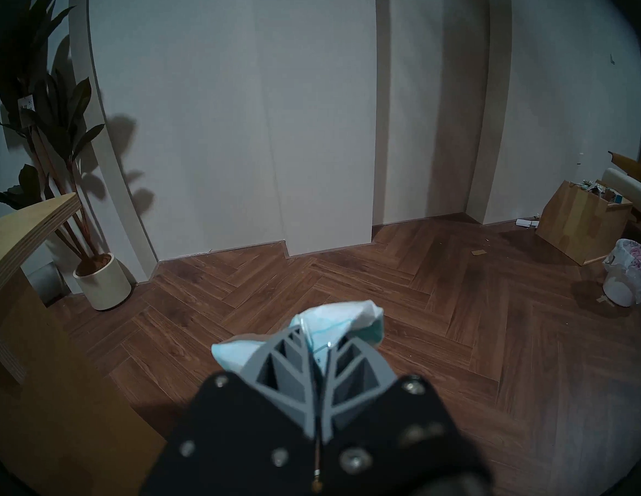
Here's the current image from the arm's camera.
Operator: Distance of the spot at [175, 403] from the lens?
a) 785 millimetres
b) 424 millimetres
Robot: a
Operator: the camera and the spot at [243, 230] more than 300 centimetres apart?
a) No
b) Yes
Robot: a
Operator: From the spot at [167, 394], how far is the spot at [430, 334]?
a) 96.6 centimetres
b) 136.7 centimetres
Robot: a
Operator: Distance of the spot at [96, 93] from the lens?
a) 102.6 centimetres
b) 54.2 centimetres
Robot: a
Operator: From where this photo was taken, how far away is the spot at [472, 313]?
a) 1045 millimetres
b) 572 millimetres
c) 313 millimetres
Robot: a
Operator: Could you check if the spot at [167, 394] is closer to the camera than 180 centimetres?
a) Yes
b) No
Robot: a
